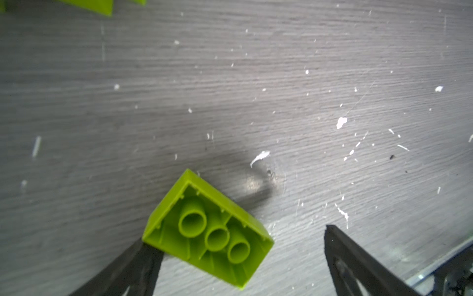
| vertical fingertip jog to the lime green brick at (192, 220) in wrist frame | 1.7 cm up |
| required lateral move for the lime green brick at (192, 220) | Left |
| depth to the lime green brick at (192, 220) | 8.4 cm |
